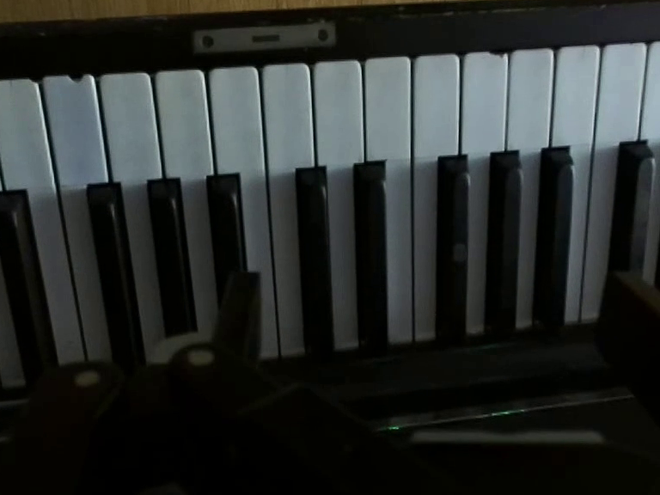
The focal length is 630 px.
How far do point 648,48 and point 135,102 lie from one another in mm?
245

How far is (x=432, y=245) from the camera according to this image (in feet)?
1.053

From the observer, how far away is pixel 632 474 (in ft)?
0.300

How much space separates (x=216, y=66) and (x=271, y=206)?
0.069 meters

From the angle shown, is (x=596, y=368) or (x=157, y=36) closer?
(x=157, y=36)

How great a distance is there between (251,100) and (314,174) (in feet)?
0.146

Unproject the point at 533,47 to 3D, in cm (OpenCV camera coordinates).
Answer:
(9.8, -9.7, 30.5)

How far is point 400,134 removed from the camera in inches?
11.83

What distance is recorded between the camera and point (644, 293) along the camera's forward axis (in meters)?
0.146

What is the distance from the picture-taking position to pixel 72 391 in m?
0.103

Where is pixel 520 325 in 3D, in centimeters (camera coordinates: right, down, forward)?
(10.1, 4.1, 34.0)

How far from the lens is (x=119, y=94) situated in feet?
0.896

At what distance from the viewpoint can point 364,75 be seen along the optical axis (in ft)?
0.949

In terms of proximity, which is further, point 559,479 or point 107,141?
point 107,141

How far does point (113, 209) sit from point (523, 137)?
198 mm

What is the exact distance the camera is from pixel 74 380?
105mm

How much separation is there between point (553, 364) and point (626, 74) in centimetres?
14.8

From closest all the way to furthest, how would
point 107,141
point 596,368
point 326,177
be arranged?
point 107,141
point 326,177
point 596,368

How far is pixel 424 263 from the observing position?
323 mm

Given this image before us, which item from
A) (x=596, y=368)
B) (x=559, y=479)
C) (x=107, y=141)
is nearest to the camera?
(x=559, y=479)

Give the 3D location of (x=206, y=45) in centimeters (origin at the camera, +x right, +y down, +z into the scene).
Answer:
(-5.8, -9.5, 29.2)

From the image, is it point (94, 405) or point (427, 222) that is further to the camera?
point (427, 222)

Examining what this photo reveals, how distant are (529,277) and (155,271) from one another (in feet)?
0.626
